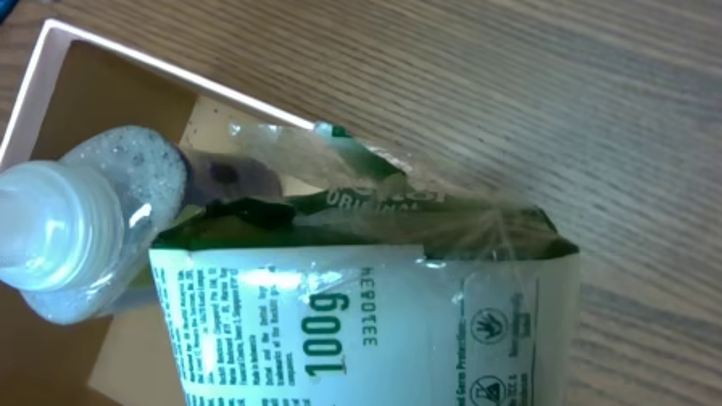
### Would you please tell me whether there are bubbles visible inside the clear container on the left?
Yes, there are bubbles visible inside the clear container.

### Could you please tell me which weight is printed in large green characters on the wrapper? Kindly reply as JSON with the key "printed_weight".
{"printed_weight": "100g"}

### So how far away from us is point <197, 58> in this picture?
29.5 cm

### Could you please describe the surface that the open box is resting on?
The box is resting on a brown surface with a streaky wood grain.

### Camera distance of point <144, 189>?
18.0 cm

### closest to cam between point <82, 84> and the bottle at <20, 245>?
the bottle at <20, 245>

### Range to the packet at <360, 348>?
6.5 cm

